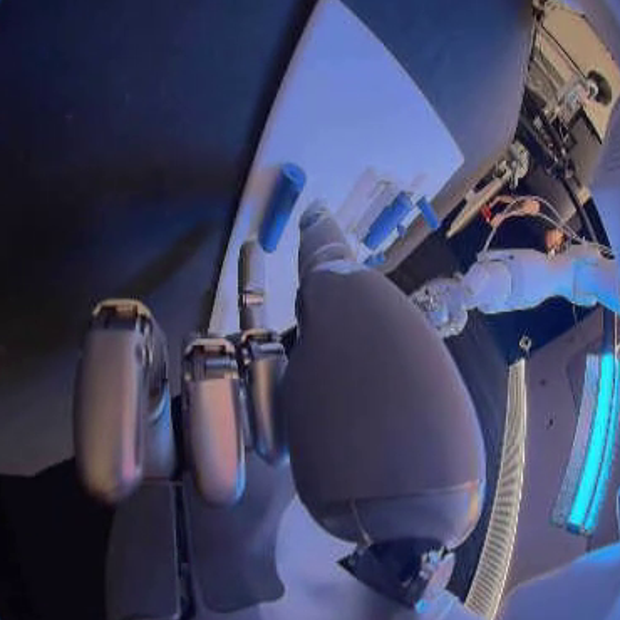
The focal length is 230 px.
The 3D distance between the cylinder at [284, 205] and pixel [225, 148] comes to 40mm.
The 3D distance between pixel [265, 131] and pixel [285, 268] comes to 133mm.
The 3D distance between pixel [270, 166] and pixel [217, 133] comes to 36mm.
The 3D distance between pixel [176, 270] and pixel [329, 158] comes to 115mm.
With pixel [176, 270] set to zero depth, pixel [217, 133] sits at -47mm.
